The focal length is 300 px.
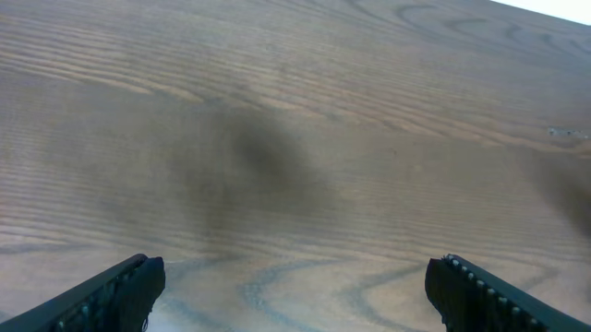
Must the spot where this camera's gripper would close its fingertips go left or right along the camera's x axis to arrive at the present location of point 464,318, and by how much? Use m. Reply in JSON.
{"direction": "right", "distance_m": 0.048}

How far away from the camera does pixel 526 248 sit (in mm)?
394

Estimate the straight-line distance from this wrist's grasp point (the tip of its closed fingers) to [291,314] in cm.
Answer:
23.6

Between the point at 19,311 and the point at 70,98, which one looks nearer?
the point at 19,311

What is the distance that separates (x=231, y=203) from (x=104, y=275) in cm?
25.5

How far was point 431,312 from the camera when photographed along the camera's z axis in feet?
1.093

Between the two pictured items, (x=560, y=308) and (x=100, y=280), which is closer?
(x=100, y=280)

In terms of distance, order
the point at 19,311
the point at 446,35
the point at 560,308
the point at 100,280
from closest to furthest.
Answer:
the point at 100,280
the point at 19,311
the point at 560,308
the point at 446,35

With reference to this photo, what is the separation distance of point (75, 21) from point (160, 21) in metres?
0.101

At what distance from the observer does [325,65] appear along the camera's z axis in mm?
439

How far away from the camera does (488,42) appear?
21.65 inches

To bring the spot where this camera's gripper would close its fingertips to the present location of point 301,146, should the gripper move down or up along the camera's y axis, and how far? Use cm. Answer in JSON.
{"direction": "up", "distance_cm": 5.9}

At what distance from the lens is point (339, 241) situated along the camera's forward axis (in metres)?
0.341

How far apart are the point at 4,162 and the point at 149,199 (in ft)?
0.470

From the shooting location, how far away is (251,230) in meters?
0.324

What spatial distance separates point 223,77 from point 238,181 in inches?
5.76

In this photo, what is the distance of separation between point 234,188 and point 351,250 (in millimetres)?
150

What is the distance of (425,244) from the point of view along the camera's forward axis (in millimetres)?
363

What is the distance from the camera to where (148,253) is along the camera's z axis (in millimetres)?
293

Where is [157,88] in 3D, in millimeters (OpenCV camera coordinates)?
(-172, -95, 366)

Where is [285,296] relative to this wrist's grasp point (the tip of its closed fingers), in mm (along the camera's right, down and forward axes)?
(-11, 99, 211)

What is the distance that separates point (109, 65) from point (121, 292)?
0.373 m

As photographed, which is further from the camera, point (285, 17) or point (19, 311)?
point (285, 17)

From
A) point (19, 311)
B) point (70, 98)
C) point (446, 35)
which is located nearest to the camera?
point (19, 311)

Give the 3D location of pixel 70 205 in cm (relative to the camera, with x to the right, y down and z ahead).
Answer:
(-22.5, 3.8, 29.4)

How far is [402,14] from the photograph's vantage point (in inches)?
20.66

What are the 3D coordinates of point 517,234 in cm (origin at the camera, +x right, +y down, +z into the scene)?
(29.5, 9.2, 39.9)
